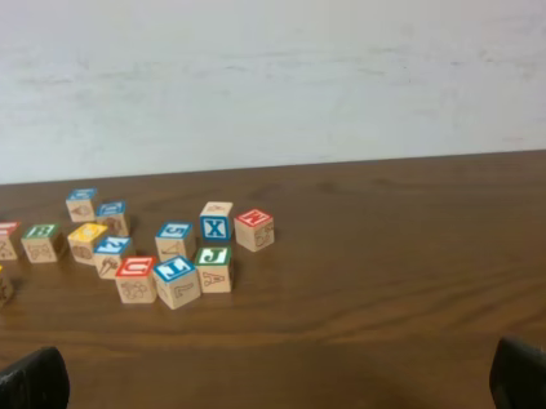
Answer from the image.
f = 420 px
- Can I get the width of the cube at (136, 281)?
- 3.2 centimetres
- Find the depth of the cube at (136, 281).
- 36.1 centimetres
